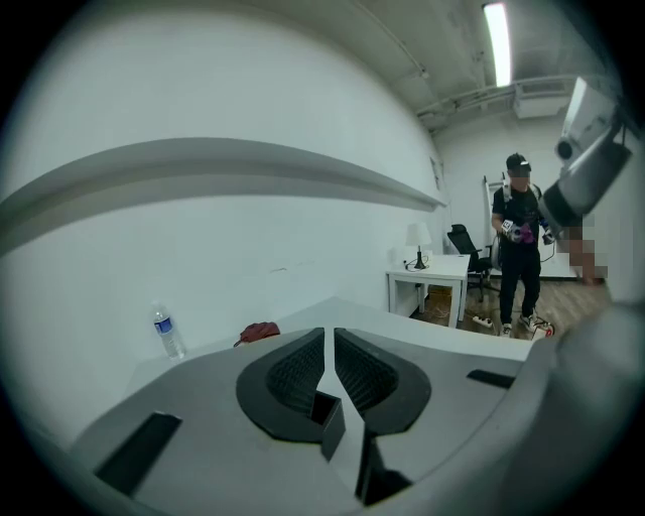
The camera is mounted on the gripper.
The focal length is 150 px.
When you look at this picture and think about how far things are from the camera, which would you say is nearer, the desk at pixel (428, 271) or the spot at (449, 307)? The desk at pixel (428, 271)
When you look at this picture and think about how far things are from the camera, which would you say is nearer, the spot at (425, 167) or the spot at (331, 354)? The spot at (331, 354)
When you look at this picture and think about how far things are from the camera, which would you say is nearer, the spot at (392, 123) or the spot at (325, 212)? The spot at (325, 212)
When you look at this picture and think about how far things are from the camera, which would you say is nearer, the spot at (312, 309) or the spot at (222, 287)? The spot at (222, 287)
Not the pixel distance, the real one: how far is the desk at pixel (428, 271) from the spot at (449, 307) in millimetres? Roughly 1233mm
